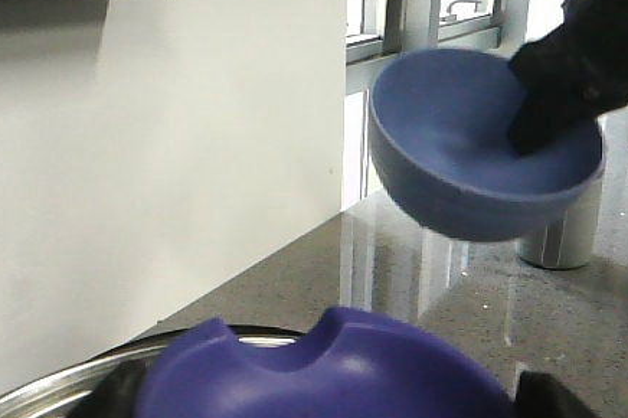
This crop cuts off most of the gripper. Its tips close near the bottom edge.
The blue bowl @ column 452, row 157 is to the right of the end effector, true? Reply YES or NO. YES.
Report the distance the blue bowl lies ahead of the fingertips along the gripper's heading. 351 mm.
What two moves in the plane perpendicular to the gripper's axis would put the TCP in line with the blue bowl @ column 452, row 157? Right 81 mm and down 56 mm.
